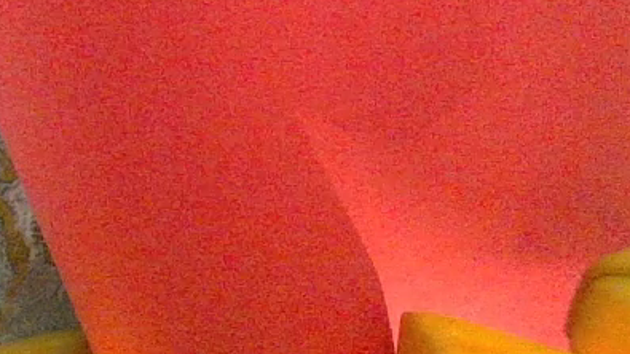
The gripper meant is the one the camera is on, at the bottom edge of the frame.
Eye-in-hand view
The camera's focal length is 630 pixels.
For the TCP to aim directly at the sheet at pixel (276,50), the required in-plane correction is 4 millimeters right and 46 millimeters up.
